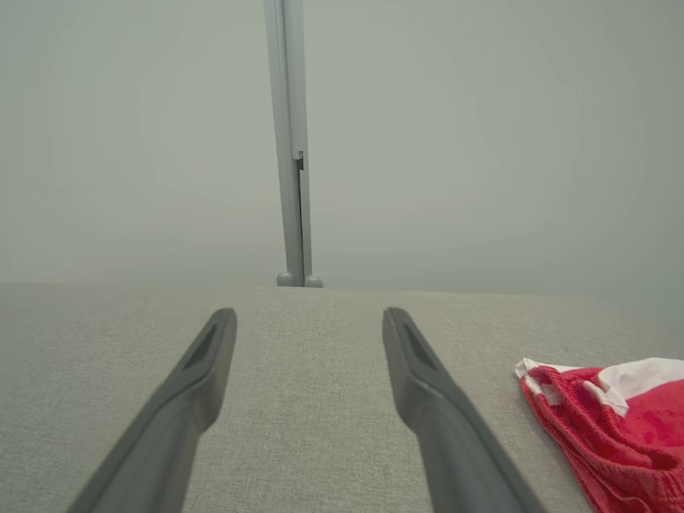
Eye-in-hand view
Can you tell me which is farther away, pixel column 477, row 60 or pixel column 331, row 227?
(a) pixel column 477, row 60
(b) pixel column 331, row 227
b

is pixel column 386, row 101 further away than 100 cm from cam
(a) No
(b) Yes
a

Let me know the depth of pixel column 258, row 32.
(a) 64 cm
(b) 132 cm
a

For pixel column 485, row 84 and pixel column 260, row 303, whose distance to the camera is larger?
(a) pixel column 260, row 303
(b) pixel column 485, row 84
b

